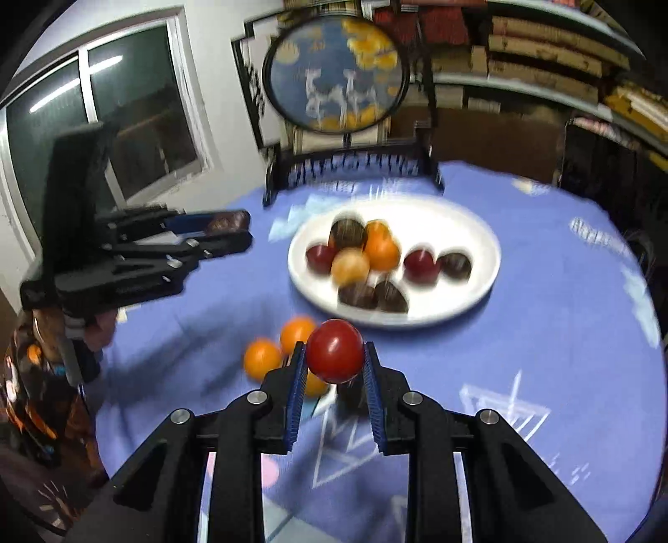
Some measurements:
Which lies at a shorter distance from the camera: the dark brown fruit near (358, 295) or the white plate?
the dark brown fruit
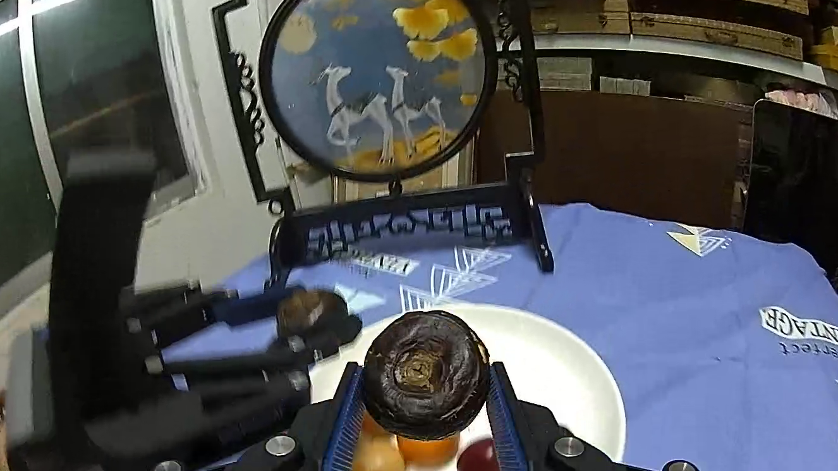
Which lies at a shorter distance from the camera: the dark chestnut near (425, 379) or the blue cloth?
the dark chestnut
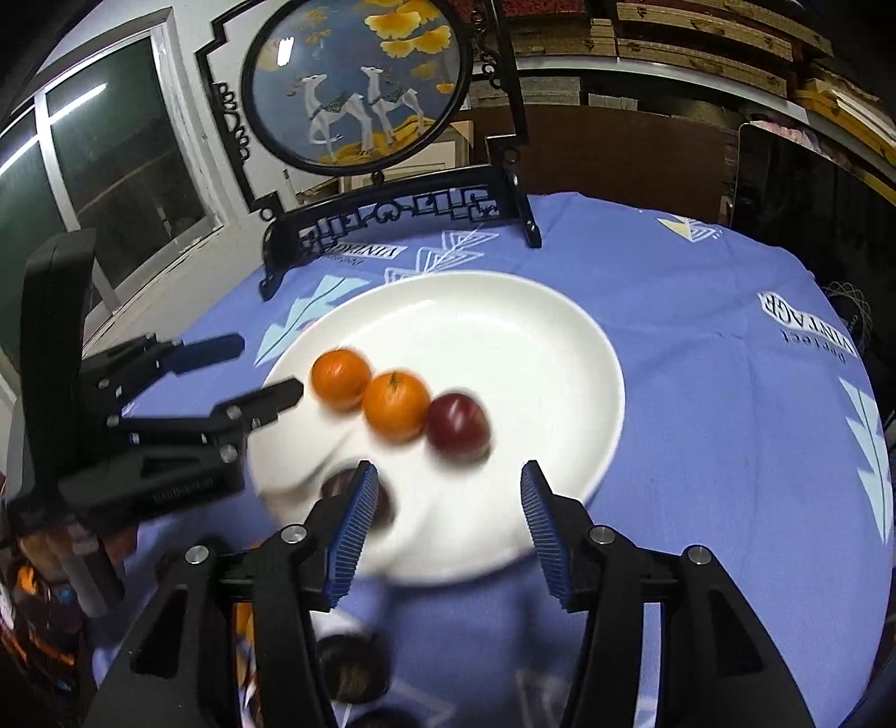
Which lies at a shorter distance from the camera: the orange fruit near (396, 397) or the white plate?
the orange fruit
